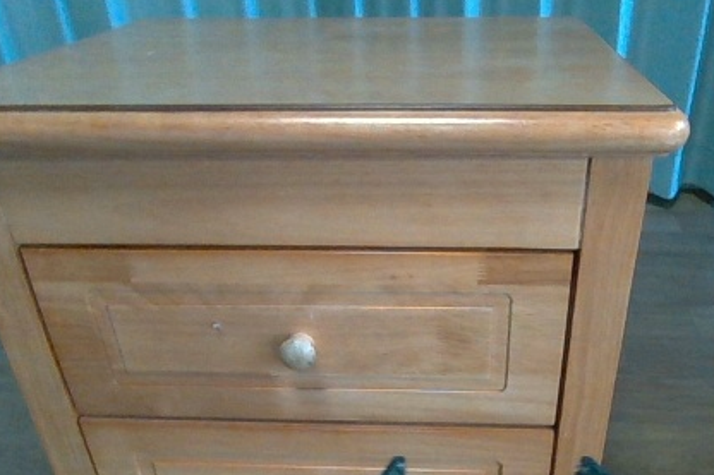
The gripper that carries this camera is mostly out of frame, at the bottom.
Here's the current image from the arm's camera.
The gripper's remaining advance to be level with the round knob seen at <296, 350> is 0.318 m.
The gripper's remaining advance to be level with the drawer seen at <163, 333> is 0.341 m.
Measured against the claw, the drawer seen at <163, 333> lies left.
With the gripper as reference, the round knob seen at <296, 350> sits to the left.
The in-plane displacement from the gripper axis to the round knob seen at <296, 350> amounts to 0.096 m to the left and 0.183 m down.
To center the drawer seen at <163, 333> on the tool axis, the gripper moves 0.195 m to the left and 0.183 m down.
